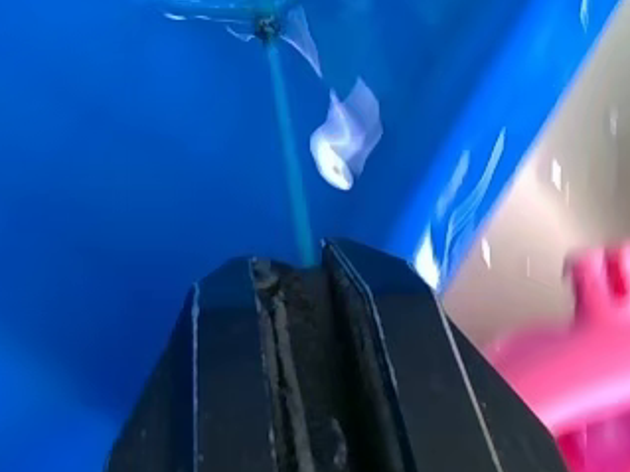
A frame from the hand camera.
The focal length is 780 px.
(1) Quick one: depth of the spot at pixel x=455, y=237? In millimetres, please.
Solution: 114 mm
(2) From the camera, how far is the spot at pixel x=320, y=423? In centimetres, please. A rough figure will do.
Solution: 6 cm
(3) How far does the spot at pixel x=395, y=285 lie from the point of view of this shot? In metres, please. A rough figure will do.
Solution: 0.07 m
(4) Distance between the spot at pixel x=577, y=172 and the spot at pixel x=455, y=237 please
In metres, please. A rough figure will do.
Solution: 0.07 m
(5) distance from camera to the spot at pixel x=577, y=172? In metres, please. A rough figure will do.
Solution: 0.17 m
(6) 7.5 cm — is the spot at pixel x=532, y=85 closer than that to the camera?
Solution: no
